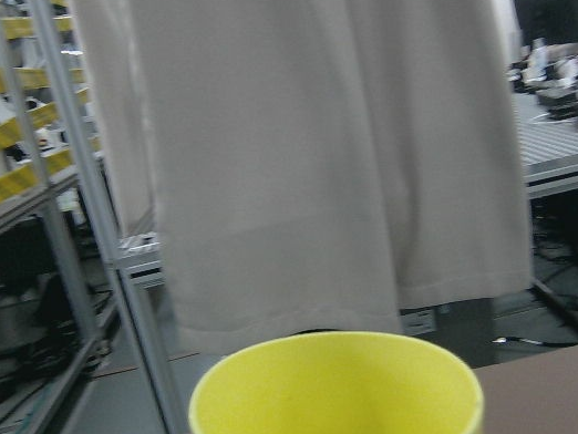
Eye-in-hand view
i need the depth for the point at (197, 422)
13.0 centimetres
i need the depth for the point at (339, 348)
15.9 centimetres
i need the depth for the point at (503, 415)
37.2 centimetres
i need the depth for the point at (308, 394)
16.0 centimetres
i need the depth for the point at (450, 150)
56.4 centimetres
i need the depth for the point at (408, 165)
58.2 centimetres
